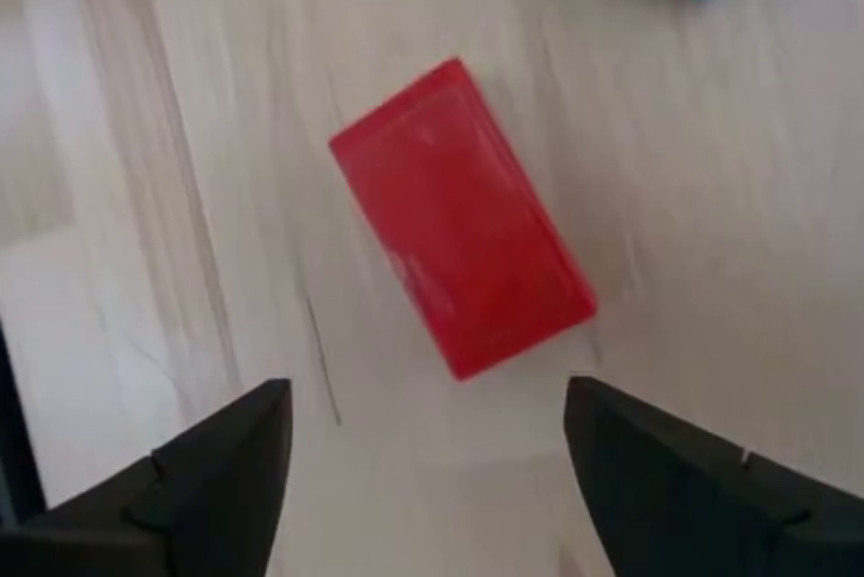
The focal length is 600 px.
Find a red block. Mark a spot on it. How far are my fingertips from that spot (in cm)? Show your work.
Where the fingertips would meet: at (437, 405), depth ≈ 10.9 cm
Red block: at (460, 216), depth ≈ 12.6 cm
Ahead = object depth - fingertip depth = 12.6 - 10.9 = 1.7 cm
Right of the fingertips ≈ 0.6 cm
Down from the fingertips ≈ -3.7 cm
Straight-line distance = sqrt(ahead^2 + right^2 + down^2) = sqrt(1.7^2 + 0.6^2 + (-3.7)^2) = 4.1 cm
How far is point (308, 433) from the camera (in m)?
0.166
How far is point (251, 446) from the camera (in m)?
0.082
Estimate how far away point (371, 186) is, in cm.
13.2
